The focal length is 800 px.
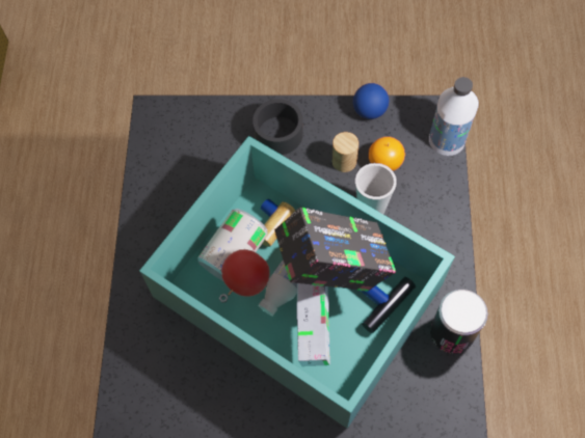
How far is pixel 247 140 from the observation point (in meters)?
1.377

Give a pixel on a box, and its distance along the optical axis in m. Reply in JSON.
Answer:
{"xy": [333, 250], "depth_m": 1.183}

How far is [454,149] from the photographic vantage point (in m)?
1.478

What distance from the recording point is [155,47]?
2.678m

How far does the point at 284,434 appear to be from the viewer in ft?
4.190

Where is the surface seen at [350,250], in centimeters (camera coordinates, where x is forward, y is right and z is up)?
(121.2, 8.7, -4.8)

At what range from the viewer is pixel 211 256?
1.316 meters

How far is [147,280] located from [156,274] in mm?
40

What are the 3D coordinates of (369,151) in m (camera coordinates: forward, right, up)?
(1.462, 0.138, 0.122)

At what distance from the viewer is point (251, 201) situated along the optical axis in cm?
145.7

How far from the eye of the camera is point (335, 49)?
2.658 metres

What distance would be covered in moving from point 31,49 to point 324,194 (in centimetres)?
170.7

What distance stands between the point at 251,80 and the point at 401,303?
1.414m

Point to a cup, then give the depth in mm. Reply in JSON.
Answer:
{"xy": [375, 186], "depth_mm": 1417}

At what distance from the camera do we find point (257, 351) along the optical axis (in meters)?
1.225

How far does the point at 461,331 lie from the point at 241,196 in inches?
18.50

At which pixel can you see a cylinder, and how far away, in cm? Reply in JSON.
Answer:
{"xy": [345, 152], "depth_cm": 142.5}
